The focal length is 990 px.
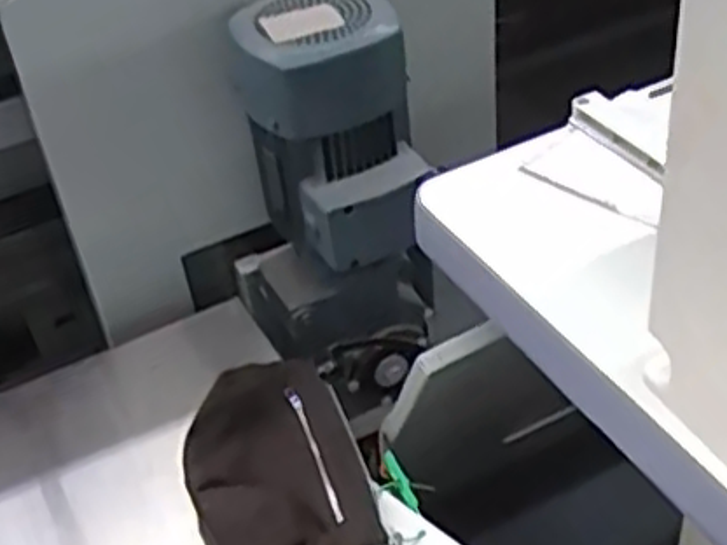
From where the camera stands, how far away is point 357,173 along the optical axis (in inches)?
36.43

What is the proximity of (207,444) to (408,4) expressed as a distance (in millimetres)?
523

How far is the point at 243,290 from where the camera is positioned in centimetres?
114.0

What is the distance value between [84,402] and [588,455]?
70.7 cm

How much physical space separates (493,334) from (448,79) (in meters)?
0.502

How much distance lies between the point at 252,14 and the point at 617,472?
32.01 inches

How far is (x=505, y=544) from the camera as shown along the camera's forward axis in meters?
1.335

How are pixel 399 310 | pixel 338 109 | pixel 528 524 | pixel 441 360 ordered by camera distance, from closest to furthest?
pixel 441 360
pixel 338 109
pixel 399 310
pixel 528 524

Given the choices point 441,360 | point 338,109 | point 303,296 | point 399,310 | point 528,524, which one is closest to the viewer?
point 441,360

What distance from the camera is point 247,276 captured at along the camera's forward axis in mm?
1138

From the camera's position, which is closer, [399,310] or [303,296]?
[303,296]

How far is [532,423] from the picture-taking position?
3.986 ft

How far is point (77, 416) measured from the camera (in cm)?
96.0

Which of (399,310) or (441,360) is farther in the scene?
(399,310)

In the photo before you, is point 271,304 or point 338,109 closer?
point 338,109

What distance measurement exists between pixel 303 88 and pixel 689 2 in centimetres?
72.5

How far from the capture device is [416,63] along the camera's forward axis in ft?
3.761

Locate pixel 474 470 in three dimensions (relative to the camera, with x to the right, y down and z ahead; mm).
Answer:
(143, 255, 1281)

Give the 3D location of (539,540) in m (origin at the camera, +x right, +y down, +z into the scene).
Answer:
(0.234, 0.358, 1.327)

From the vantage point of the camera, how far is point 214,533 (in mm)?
787

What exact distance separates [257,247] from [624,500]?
2.022 feet

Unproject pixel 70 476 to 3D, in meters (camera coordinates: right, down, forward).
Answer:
(-0.259, 0.180, 0.883)

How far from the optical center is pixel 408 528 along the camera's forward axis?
0.791 meters
